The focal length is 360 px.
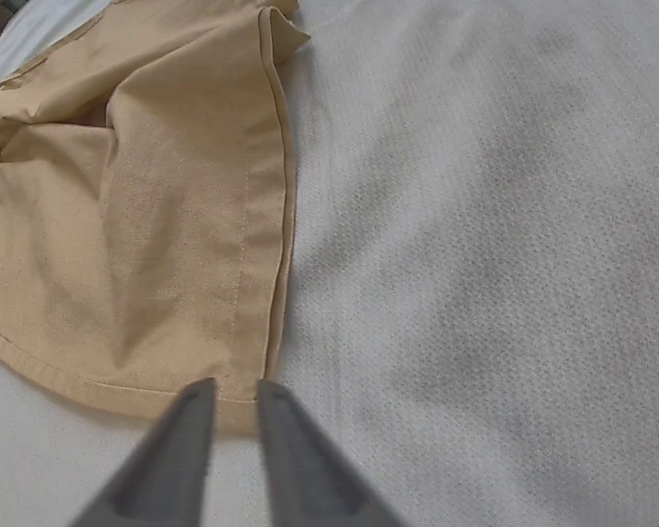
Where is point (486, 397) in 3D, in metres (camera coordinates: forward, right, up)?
(0.114, 0.051, -0.043)

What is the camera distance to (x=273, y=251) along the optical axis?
0.150 metres

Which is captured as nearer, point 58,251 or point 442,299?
point 442,299

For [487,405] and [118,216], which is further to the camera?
[118,216]

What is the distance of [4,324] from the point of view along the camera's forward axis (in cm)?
20.1

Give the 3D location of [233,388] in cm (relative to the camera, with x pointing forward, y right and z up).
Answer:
(13.8, -3.6, -5.1)

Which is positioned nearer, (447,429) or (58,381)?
(447,429)

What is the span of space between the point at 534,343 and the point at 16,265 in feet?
1.097

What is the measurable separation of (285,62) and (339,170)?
0.286ft

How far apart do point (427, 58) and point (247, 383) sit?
0.542ft

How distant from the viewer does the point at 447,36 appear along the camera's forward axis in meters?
0.156

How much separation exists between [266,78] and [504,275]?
0.413 feet

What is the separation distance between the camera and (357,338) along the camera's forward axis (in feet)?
0.436

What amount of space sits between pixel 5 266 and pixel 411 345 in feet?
1.036

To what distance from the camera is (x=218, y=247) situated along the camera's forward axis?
15.6 centimetres

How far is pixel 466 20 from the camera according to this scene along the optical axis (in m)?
0.155

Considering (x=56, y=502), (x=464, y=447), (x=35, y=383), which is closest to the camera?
(x=464, y=447)

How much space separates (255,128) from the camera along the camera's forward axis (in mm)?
156

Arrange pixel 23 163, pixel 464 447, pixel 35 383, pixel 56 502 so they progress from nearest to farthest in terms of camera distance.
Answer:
pixel 464 447 < pixel 56 502 < pixel 35 383 < pixel 23 163

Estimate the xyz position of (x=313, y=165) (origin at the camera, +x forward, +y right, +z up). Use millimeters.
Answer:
(161, -7, 44)

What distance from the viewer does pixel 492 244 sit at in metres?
0.126

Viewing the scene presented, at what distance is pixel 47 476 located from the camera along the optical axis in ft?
0.487

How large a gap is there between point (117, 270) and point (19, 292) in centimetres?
13.6
